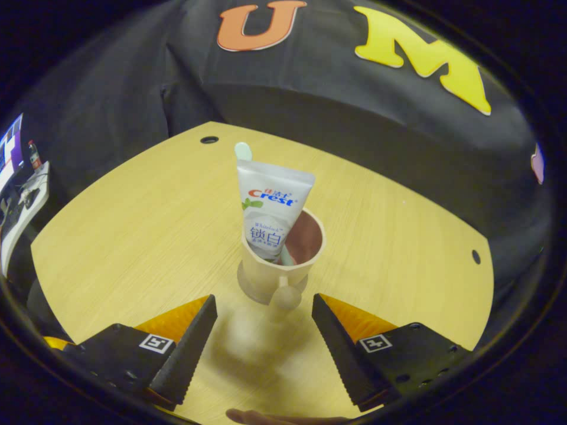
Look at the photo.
- How far away does the spot at [140, 198] sit from the point where this was shot in centimeters? Digits only.
= 32.6
- How long would a straight line from the spot at [140, 198] to the spot at [369, 251] be in centimeters? Digits only.
= 47.7
- Q: distance between the spot at [312, 288] and the spot at [352, 339] in centimeters? Digits only.
= 18.2
- what is distance of the spot at [357, 344] to the camera
Give it in centimeters. Digits only.
= 6.5
- Camera-to-spot at [354, 291] range in centimeters? Digits only.
= 24.8
- Of the spot at [352, 339] and the spot at [204, 237], which sits deeper in the scene?
= spot at [204, 237]
